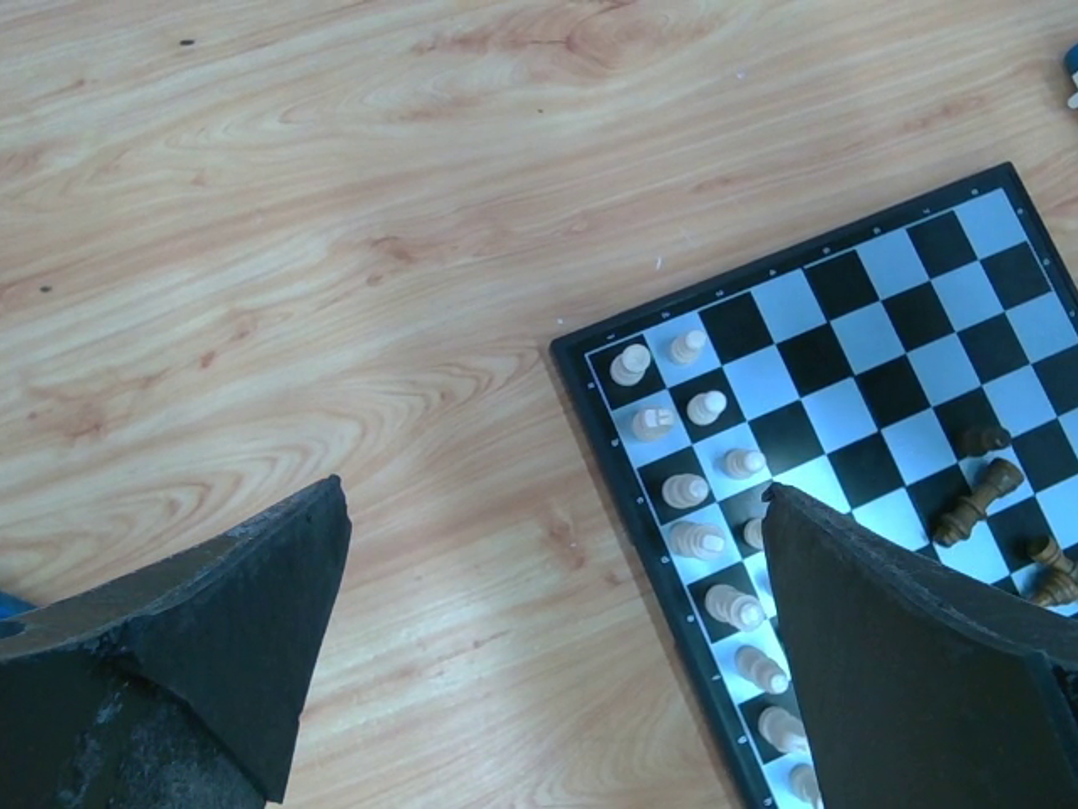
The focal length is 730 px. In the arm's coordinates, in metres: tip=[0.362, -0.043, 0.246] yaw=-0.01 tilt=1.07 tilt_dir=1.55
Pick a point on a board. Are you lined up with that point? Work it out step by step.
Board: pixel (903, 332)
Going straight down, the gripper lands at: (544, 526)
Error right in the picture: about 0.191 m
Error up in the picture: about 0.105 m
Picture right, in the arm's axes = (cos(yaw), sin(yaw)) = (cos(-0.01), sin(-0.01)) = (1.000, -0.010)
Picture up, in the arm's axes = (-sin(yaw), cos(yaw)) = (0.010, 1.000)
Move = error right * picture right + error up * picture up = 0.191 * (1.000, -0.010) + 0.105 * (0.010, 1.000) = (0.192, 0.103) m
Goal = tip + move = (0.362, -0.043) + (0.192, 0.103) = (0.554, 0.060) m
Distance to move = sqrt(0.192^2 + 0.103^2) = 0.218 m
Lined up (within 0.02 m)? 0.218 >= 0.02, so no
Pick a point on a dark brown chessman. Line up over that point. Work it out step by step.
Dark brown chessman: pixel (1003, 479)
Going straight down, the gripper lands at: (544, 526)
Error right in the picture: about 0.234 m
Error up in the picture: about 0.026 m
Picture right, in the arm's axes = (cos(yaw), sin(yaw)) = (cos(-0.01), sin(-0.01)) = (1.000, -0.010)
Picture up, in the arm's axes = (-sin(yaw), cos(yaw)) = (0.010, 1.000)
Move = error right * picture right + error up * picture up = 0.234 * (1.000, -0.010) + 0.026 * (0.010, 1.000) = (0.234, 0.024) m
Goal = tip + move = (0.362, -0.043) + (0.234, 0.024) = (0.596, -0.019) m
Distance to move = sqrt(0.234^2 + 0.024^2) = 0.235 m
Lined up before the move (within 0.02 m)? 0.235 >= 0.02, so no
